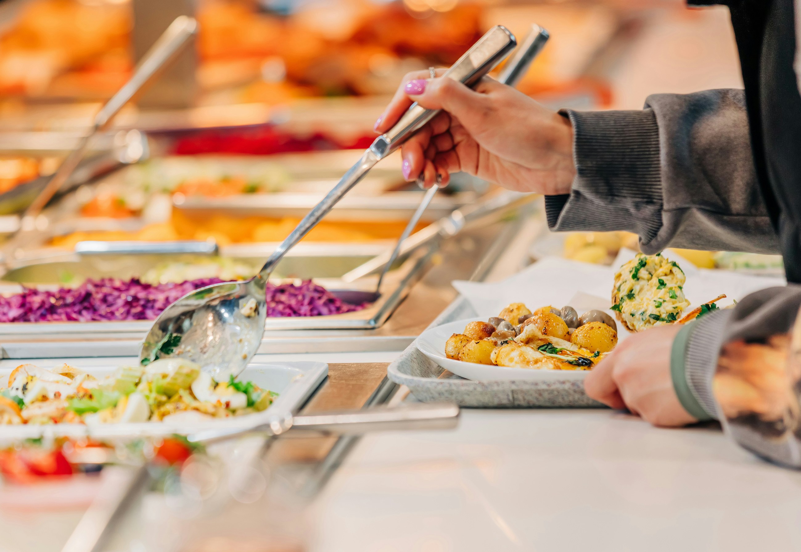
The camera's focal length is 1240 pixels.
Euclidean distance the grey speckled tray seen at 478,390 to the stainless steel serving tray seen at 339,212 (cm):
100.8
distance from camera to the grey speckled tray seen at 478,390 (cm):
96.2
